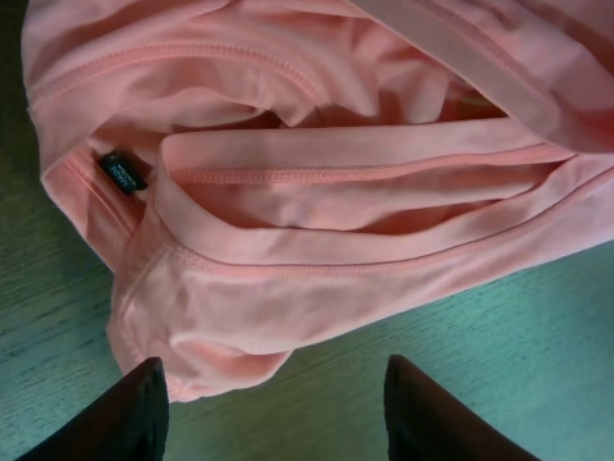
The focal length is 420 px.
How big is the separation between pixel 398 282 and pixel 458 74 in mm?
89

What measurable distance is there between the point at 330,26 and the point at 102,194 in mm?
105

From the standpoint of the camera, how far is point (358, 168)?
16.6cm

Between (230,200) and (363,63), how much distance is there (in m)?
0.073

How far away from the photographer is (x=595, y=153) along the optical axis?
19.0 centimetres

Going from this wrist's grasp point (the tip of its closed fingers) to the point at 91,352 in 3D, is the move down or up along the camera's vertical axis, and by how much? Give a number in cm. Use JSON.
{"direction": "down", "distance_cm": 2.2}

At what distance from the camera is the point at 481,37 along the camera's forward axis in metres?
0.165

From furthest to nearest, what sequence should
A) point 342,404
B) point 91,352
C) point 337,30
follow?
point 342,404
point 91,352
point 337,30

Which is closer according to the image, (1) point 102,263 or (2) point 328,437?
(1) point 102,263

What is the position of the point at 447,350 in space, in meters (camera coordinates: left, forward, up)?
(-0.080, 0.244, -0.069)

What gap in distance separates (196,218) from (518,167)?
14.6 centimetres

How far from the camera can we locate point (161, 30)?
13.1cm

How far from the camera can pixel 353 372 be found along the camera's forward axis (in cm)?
23.0

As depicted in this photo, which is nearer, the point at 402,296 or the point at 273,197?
the point at 273,197

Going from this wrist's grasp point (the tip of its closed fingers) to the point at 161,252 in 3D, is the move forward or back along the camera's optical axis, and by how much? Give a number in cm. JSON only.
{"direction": "forward", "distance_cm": 5.3}

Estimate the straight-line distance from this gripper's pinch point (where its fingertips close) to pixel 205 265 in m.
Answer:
0.067

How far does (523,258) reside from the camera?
0.215 m

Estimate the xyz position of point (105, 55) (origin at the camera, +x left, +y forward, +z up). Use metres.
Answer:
(0.064, 0.127, 0.055)

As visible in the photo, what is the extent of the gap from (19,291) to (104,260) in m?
0.041

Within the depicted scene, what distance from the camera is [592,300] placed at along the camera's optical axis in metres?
0.266

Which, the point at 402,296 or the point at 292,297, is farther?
the point at 402,296

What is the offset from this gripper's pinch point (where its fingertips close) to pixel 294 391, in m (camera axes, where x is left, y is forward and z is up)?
(-0.001, 0.127, -0.052)

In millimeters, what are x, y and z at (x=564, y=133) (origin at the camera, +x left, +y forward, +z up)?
(-110, 185, 41)

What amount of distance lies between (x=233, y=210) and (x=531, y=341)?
210mm

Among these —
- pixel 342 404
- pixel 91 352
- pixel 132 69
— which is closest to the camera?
pixel 132 69

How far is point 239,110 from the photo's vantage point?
15.7 centimetres

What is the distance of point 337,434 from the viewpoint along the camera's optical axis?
242mm
